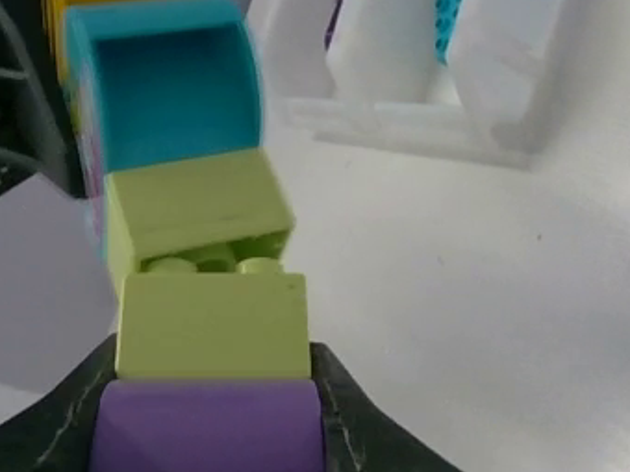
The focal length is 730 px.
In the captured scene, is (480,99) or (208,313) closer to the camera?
(208,313)

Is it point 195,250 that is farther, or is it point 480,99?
point 480,99

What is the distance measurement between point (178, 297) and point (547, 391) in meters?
0.331

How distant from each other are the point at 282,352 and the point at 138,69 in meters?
0.058

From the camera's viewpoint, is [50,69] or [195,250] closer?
[195,250]

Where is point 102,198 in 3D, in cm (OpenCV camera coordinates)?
(-4.1, -0.7, 13.8)

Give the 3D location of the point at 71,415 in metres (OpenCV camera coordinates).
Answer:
(-0.033, 0.024, 0.095)

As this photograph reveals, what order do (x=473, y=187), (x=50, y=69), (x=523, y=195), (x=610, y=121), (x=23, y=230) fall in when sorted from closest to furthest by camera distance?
(x=50, y=69) → (x=610, y=121) → (x=523, y=195) → (x=473, y=187) → (x=23, y=230)

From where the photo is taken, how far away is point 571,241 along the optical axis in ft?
1.380

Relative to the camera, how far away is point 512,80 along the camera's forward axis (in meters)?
0.447

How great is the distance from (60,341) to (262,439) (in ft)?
2.786

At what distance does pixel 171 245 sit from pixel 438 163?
41.1cm

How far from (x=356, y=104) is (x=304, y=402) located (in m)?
0.436

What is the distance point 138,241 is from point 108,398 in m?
0.031

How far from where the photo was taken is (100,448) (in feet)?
0.323

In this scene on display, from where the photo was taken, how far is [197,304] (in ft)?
0.411

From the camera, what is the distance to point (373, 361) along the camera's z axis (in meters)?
0.526

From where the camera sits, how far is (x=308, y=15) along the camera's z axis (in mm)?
615

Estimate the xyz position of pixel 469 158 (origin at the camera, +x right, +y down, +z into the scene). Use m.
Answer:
(0.102, -0.051, 0.498)

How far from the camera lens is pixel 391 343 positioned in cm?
51.6

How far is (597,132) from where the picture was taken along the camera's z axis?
42.5 centimetres

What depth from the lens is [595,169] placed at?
0.419 m

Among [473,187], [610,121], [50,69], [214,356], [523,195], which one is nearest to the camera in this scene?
[214,356]
